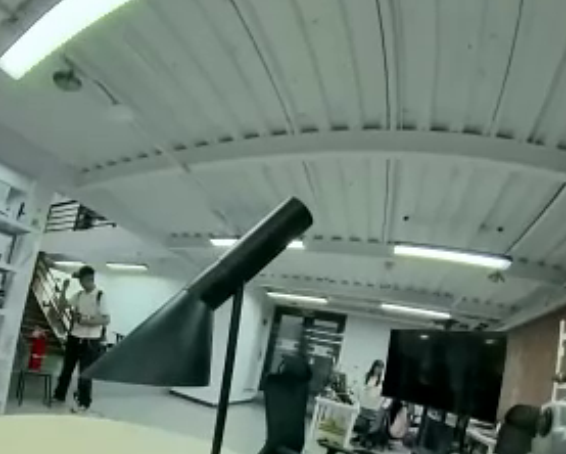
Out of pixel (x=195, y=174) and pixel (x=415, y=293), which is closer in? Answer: pixel (x=195, y=174)
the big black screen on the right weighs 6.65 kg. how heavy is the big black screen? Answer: 6.65 kg
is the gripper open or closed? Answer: can't tell, no gripper in view
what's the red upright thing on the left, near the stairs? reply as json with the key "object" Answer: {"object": "fire extinguisher"}
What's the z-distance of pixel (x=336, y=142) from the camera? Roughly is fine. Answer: 2.7 metres
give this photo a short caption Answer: a dark desk lamp in an open office
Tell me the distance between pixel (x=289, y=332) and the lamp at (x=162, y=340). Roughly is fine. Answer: 5.1 metres
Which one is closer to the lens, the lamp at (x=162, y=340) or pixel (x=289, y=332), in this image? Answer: the lamp at (x=162, y=340)
